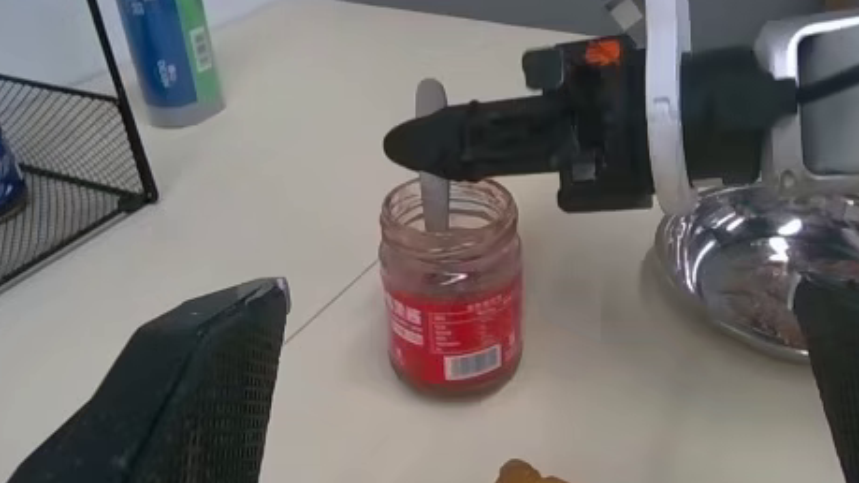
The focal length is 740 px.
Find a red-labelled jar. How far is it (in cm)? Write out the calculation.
Position in the image: (453, 281)
Opposite edges: (451, 184), (451, 395)
Span in pixels = 395 − 184 = 211 px
Real span ≈ 8.6 cm
Distance = focal length × real span ÷ span in pixels = 740 × 8.6 ÷ 211 = 30.2 cm
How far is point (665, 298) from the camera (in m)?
0.360
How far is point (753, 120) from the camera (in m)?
0.232
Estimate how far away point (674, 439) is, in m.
0.292
